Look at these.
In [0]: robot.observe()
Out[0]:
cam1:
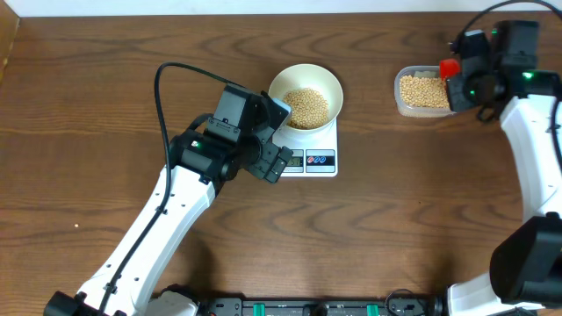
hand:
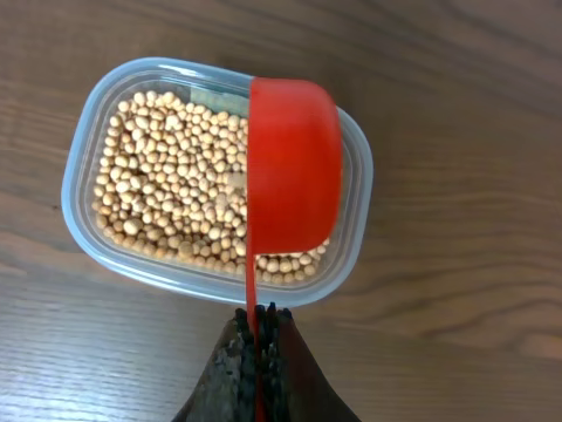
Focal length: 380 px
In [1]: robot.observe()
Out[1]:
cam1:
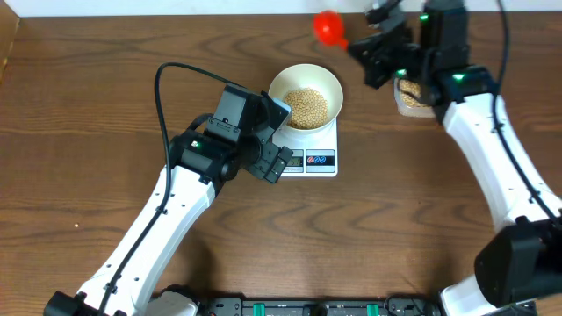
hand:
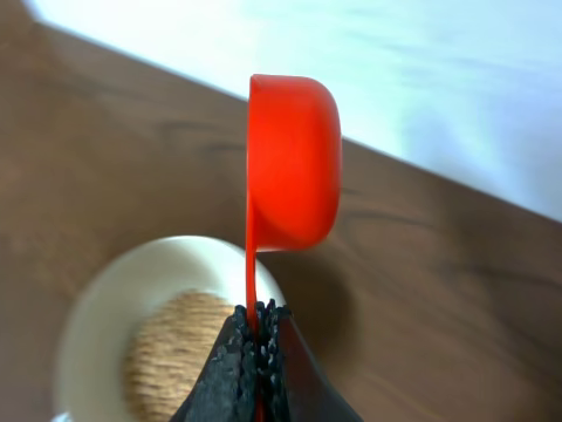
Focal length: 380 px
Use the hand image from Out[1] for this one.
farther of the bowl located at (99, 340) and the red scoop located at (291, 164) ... The bowl
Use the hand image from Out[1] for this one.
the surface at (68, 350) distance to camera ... 27.1 cm
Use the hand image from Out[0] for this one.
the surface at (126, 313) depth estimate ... 25.0 cm
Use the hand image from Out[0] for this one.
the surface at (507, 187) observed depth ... 32.4 cm
